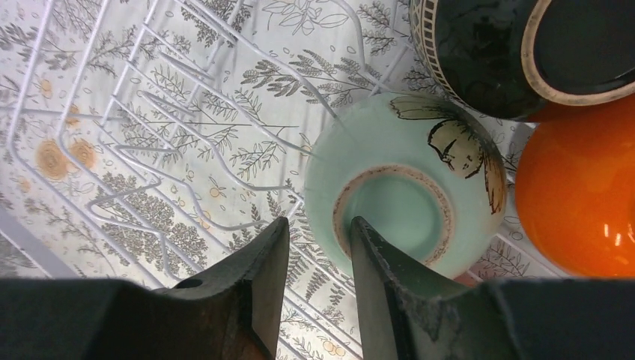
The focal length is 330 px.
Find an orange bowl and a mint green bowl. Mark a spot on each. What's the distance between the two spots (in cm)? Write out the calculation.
Orange bowl: at (565, 142), depth ≈ 14.6 cm
Mint green bowl: at (406, 170), depth ≈ 14.6 cm
Offset across the image ≈ 7.4 cm
Depth offset = 14.6 - 14.6 = 0.0 cm
Distance = √(offset across the image² + depth offset²) = √(7.4² + 0.0²) = 7.4 cm
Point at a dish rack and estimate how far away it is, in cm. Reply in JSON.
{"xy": [126, 154], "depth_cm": 29.0}
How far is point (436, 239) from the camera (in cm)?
15.2
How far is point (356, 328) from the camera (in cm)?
25.6
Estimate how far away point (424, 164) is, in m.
0.144
